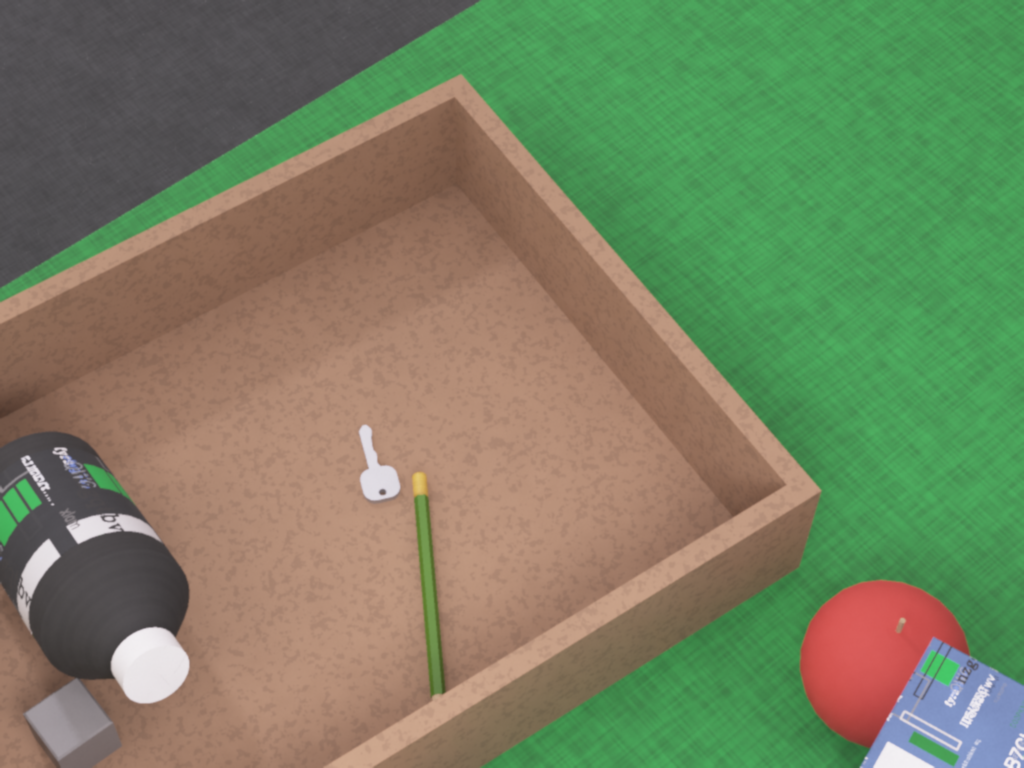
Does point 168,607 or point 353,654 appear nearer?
point 168,607

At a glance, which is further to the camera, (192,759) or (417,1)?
(417,1)

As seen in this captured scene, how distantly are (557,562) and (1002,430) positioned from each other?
24.1 centimetres

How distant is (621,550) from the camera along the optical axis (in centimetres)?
96.9

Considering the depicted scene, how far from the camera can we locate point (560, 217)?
988 mm

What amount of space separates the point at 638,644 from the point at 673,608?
25 millimetres

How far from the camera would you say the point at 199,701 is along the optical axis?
3.027ft

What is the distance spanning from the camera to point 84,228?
1855 millimetres

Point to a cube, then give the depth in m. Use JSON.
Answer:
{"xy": [73, 727], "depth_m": 0.884}

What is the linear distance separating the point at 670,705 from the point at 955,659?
197mm

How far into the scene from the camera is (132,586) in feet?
2.797

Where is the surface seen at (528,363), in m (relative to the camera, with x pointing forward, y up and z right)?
(1.027, 0.011, 0.009)

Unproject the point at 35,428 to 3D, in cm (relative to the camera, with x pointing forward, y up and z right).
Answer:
(100.1, -2.2, -24.0)

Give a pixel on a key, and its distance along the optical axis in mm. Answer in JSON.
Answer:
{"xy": [377, 474], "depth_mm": 986}

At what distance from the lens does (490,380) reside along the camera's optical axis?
40.20 inches

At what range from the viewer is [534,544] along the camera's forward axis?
970 millimetres

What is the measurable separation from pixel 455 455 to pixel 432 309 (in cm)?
9.0

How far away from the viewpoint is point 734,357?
3.394 feet

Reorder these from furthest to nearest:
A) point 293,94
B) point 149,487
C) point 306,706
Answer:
1. point 293,94
2. point 149,487
3. point 306,706
